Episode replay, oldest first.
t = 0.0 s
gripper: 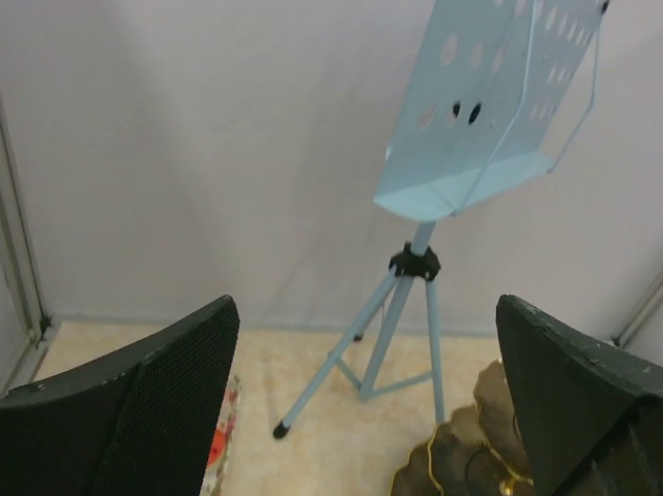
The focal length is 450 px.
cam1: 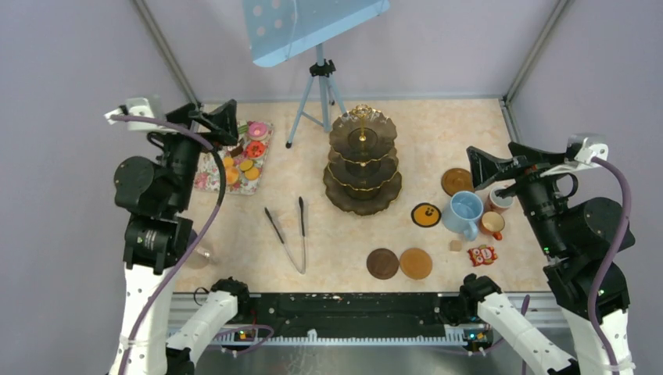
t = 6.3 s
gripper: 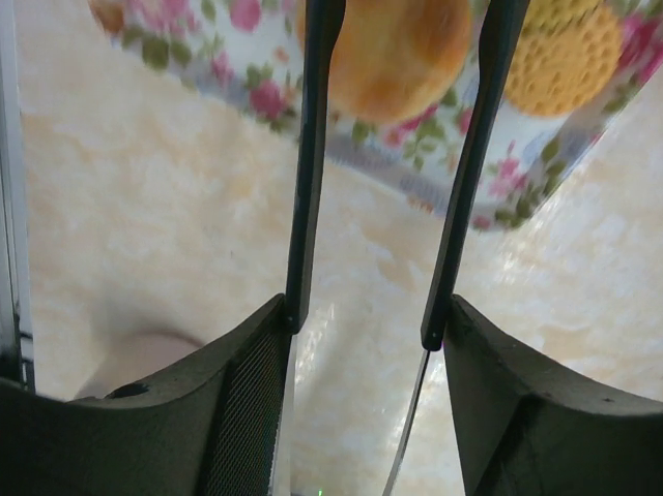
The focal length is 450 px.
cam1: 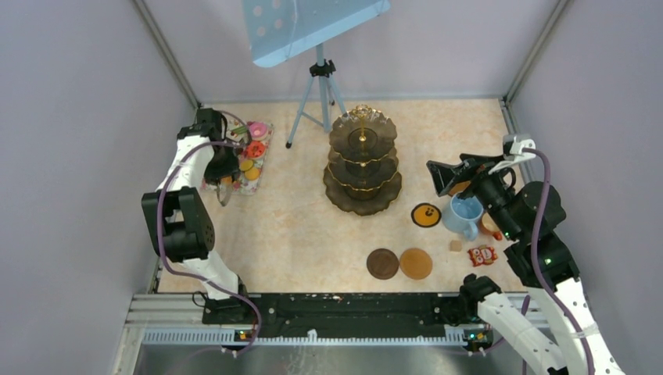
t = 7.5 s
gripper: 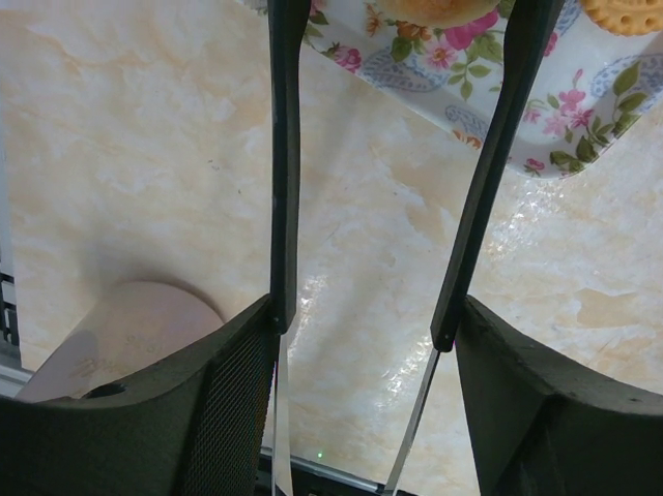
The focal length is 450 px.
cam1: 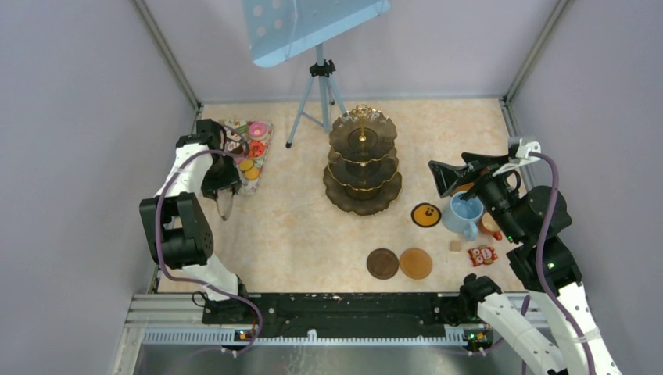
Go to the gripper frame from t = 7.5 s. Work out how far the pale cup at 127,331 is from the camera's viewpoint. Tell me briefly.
About 23.8 cm from the camera.

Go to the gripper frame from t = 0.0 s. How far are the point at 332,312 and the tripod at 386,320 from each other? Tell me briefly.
approx 24.8 cm

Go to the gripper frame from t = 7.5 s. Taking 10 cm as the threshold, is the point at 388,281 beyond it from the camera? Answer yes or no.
Yes.

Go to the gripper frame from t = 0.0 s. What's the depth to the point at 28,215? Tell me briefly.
Its depth is about 66.3 cm.

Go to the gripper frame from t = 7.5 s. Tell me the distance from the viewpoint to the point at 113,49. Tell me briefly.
19.8 cm, roughly.

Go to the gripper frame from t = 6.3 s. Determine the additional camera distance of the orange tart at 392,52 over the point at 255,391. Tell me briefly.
Roughly 5.5 cm farther from the camera.

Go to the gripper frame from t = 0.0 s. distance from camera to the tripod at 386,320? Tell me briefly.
Roughly 61.0 cm.

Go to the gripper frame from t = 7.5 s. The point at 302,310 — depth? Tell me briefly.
It's about 27.1 cm away.

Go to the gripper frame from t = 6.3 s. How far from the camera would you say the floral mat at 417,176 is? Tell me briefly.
Estimated at 21.5 cm.

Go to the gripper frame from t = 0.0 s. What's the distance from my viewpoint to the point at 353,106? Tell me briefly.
I'd say 63.3 cm.

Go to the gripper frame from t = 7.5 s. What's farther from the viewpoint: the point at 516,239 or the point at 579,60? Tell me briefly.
The farther one is the point at 516,239.

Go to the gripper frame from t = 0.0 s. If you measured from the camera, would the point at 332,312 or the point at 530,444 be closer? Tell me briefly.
The closer one is the point at 530,444.

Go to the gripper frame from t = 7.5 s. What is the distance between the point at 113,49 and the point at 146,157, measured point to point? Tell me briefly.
My estimate is 5.0 cm.

